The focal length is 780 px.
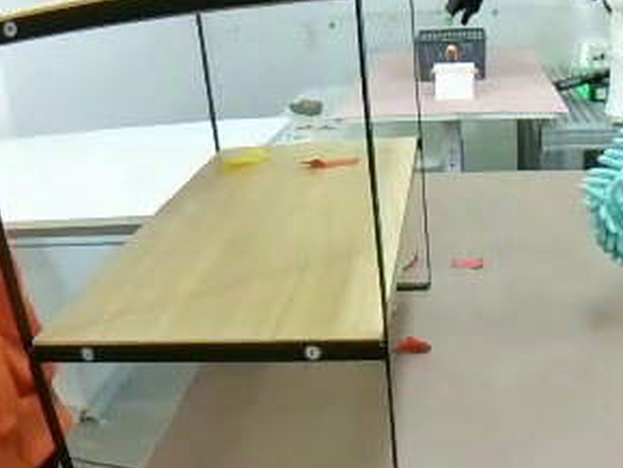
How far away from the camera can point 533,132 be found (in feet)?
7.113

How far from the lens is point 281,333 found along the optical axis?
1.315 feet

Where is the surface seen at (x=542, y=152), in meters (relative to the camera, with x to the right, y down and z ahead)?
(0.657, -0.242, 2.165)

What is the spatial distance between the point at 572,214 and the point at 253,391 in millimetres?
520

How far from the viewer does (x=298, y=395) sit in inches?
25.04

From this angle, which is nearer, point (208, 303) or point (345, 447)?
point (208, 303)

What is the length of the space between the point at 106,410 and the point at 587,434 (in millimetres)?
1909

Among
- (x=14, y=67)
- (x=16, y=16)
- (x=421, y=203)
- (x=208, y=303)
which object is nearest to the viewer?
(x=16, y=16)

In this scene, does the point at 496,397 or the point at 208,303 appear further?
the point at 496,397

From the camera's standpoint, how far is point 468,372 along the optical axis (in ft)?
2.115

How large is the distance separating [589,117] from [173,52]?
5.928ft

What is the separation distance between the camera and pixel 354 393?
0.633 meters

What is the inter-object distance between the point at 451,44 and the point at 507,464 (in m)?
1.823

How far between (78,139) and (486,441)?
4.548ft

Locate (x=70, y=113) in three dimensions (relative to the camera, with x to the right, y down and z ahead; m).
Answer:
(-0.736, -0.381, 2.308)

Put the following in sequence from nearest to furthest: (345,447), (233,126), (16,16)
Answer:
1. (16,16)
2. (345,447)
3. (233,126)

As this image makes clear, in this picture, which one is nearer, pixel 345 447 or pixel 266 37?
pixel 345 447

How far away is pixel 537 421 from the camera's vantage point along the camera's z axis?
0.568 meters

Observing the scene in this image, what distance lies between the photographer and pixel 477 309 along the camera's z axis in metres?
0.748

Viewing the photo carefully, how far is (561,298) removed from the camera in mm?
756

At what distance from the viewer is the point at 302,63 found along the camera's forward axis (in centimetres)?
369.7

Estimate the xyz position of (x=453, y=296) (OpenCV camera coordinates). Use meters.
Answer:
(0.144, 0.062, 0.779)

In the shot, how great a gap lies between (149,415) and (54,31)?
195.5cm
